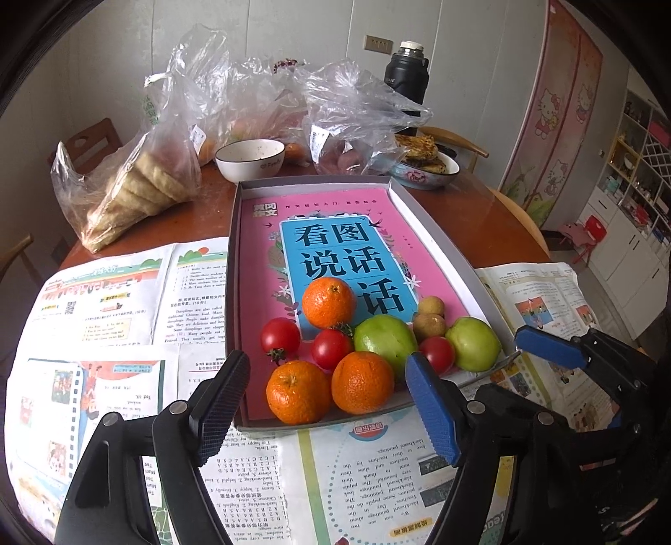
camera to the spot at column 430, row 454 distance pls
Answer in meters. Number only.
0.153
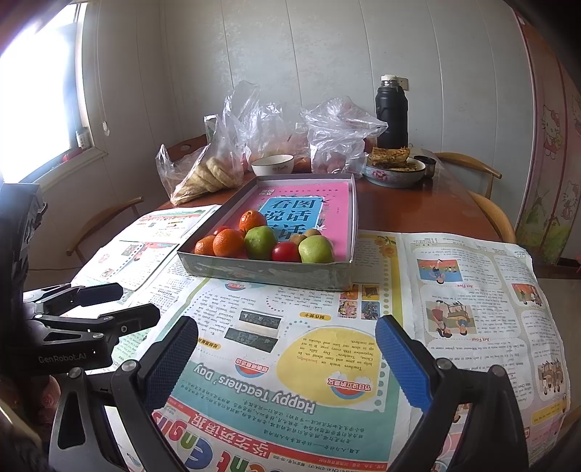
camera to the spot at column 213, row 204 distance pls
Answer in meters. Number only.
0.502
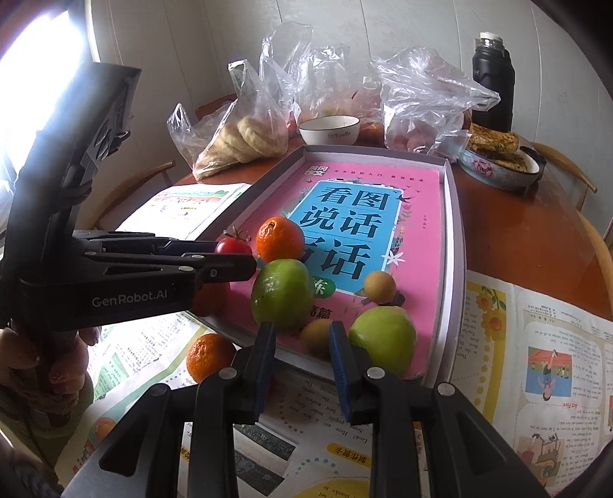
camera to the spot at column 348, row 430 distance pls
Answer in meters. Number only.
0.118
